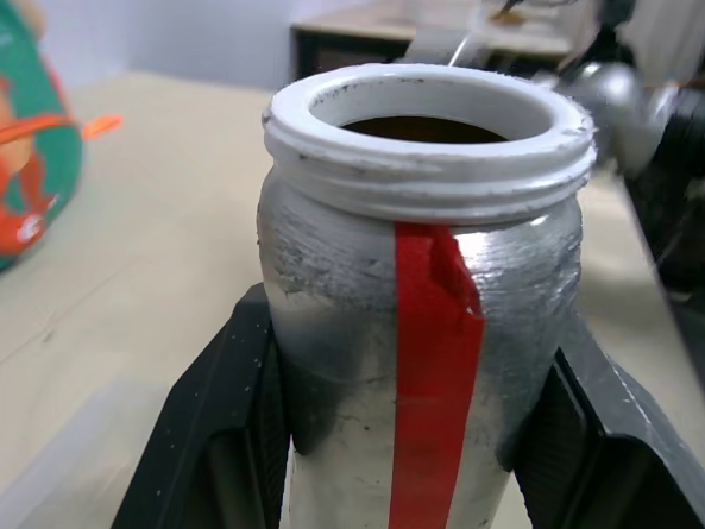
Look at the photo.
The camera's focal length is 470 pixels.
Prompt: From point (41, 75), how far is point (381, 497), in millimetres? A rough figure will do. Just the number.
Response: 400

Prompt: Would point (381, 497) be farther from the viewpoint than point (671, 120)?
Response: nope

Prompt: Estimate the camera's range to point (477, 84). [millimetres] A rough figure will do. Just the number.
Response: 69

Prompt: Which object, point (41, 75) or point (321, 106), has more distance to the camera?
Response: point (41, 75)

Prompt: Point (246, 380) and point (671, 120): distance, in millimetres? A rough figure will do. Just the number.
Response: 324

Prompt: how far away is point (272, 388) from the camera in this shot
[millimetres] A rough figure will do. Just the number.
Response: 68

